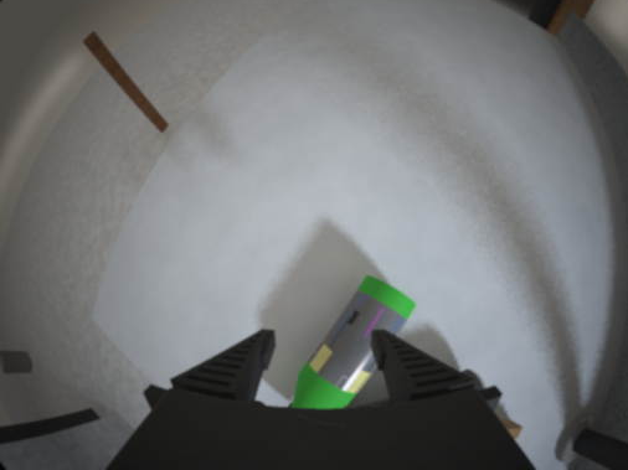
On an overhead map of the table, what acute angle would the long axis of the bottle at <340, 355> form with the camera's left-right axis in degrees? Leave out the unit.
55
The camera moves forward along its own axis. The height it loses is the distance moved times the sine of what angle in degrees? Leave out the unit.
73
